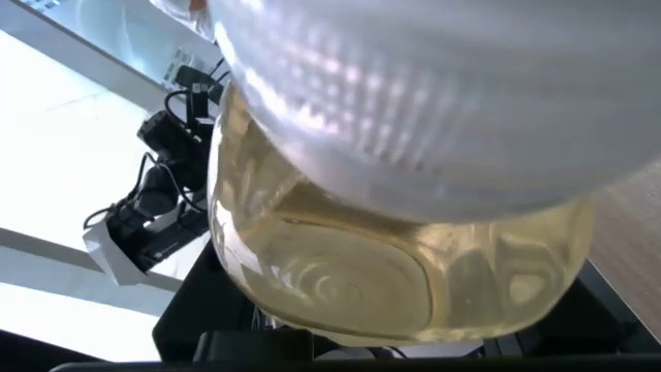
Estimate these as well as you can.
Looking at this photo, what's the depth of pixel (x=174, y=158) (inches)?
19.8 in
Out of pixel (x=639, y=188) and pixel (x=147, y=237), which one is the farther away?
Pixel (x=147, y=237)
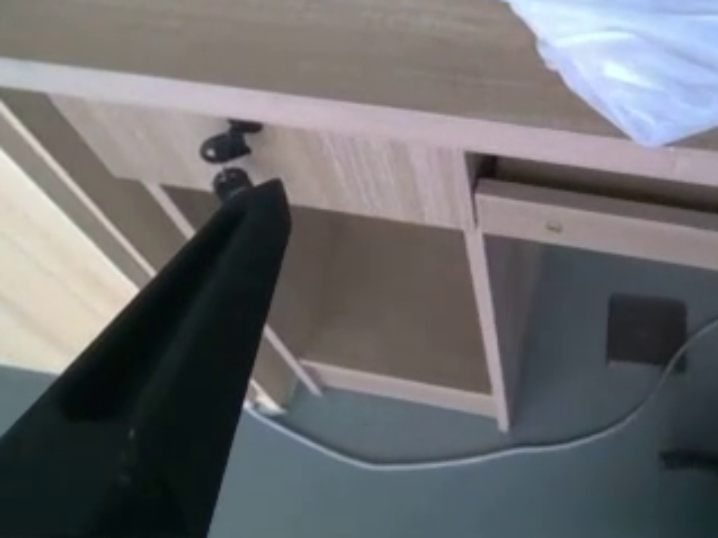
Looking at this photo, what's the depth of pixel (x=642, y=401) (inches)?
36.3 in
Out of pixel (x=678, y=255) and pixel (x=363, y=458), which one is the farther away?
Pixel (x=363, y=458)
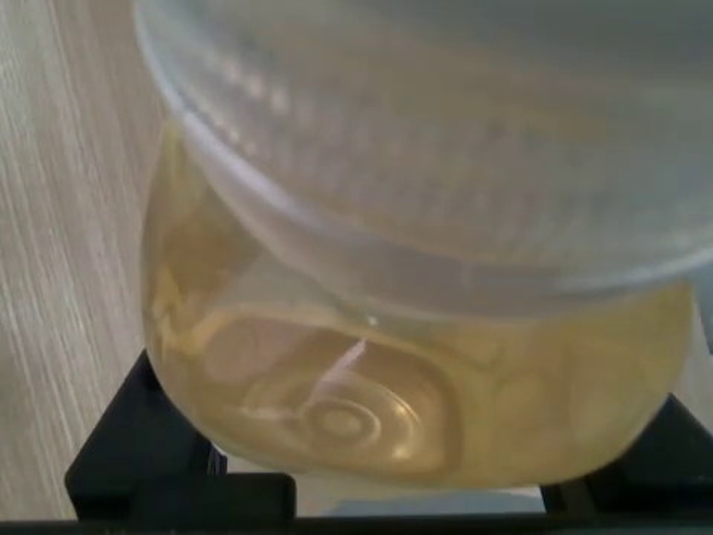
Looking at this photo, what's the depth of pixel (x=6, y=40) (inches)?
11.6 in
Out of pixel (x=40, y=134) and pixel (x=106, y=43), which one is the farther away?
Pixel (x=106, y=43)
